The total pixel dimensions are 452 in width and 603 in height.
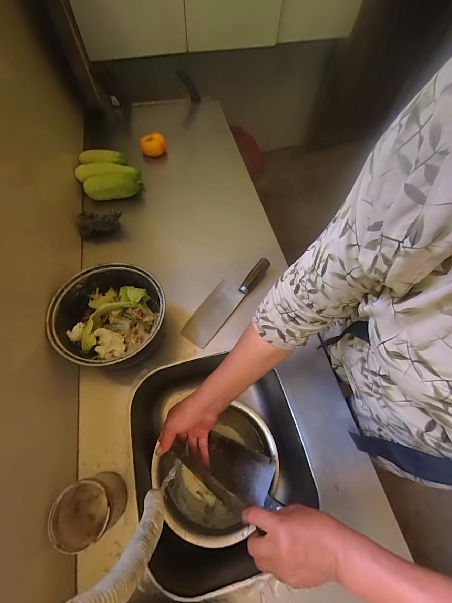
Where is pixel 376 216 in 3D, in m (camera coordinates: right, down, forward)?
(0.124, -0.070, 0.210)

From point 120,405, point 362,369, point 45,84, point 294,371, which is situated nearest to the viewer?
point 362,369

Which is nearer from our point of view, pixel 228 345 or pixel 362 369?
pixel 362 369

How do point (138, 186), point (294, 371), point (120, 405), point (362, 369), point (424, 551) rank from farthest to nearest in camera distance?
1. point (424, 551)
2. point (138, 186)
3. point (294, 371)
4. point (120, 405)
5. point (362, 369)

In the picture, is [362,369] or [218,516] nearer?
[362,369]

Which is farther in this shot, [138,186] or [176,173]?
[176,173]

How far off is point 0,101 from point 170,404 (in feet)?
3.873

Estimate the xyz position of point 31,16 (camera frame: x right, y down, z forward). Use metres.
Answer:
(-0.486, -0.714, 0.641)

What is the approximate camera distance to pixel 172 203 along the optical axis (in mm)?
839

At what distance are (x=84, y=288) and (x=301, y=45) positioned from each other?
1.498 metres

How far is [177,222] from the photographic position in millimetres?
847

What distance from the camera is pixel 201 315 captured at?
58.5 centimetres

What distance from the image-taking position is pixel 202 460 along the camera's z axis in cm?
47.9

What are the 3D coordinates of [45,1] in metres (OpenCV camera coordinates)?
(-0.427, -0.709, 0.606)

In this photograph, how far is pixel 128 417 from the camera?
0.492 metres

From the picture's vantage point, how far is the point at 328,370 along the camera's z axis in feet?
1.930

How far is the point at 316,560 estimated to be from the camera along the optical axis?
307 mm

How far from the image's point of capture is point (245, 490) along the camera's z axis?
1.654 ft

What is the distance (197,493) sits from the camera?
53.9cm

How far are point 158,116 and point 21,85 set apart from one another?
44.3cm

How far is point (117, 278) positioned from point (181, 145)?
0.574 m

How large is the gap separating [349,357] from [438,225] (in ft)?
0.995
